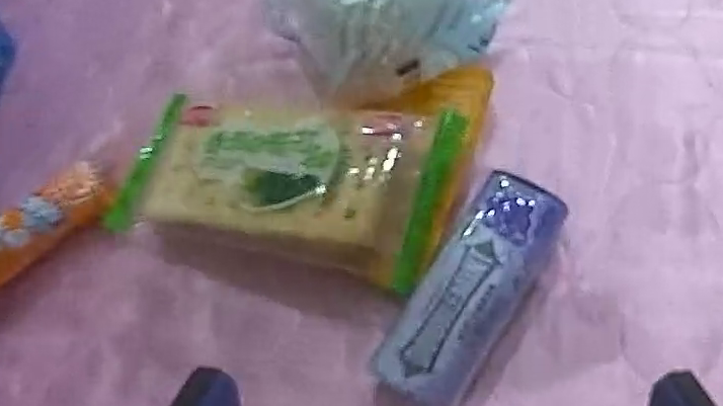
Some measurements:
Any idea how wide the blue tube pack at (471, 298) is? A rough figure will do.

3cm.

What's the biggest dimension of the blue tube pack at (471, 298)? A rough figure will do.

8cm.

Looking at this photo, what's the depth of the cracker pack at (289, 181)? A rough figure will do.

20cm.

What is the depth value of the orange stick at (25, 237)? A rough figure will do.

21cm.

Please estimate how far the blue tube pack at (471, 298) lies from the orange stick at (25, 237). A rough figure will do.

18cm.

